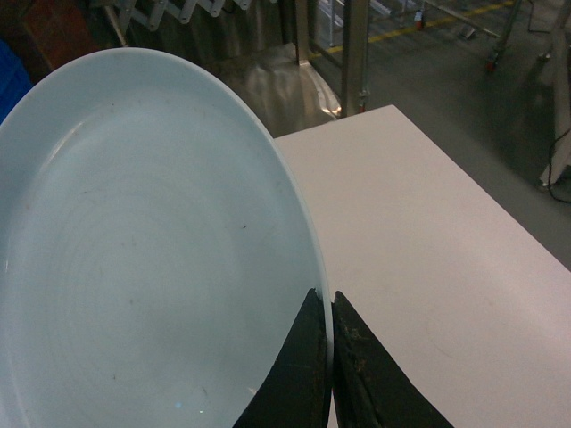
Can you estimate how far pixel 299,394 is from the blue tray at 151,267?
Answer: 8.7 cm
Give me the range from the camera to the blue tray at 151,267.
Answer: 13.1 cm
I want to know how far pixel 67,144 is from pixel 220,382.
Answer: 11.4 cm
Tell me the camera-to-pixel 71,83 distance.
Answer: 13.0 cm
